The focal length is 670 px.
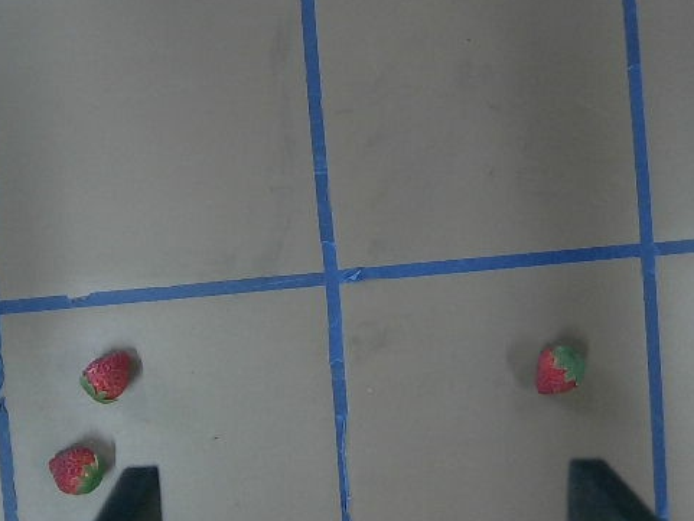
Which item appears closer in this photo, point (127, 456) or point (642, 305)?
point (127, 456)

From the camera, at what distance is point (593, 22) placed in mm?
498

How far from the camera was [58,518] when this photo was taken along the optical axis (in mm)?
483

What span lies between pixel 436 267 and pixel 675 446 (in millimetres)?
230

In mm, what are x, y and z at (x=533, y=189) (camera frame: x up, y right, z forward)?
(52, 137, 502)

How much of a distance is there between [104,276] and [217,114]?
14.2 cm

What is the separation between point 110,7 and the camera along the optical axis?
0.462 meters

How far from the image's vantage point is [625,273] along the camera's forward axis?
0.514m

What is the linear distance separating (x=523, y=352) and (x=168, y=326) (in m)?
0.263

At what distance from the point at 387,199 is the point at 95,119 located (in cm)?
21.7

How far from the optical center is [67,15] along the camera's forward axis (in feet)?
1.505

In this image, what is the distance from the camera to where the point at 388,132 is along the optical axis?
488 millimetres

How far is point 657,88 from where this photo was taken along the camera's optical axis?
1.661ft

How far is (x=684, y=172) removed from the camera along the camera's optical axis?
1.682 feet

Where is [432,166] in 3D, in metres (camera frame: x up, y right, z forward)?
(0.069, 0.062, 0.493)

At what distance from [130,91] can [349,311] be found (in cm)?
22.4

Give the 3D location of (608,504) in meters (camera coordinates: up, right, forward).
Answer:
(-0.046, 0.049, 0.130)

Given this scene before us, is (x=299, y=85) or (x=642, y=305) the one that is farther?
(x=642, y=305)

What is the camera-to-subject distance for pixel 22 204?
0.465 meters

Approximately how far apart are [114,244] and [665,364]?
42.0cm

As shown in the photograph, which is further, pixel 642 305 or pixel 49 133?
pixel 642 305
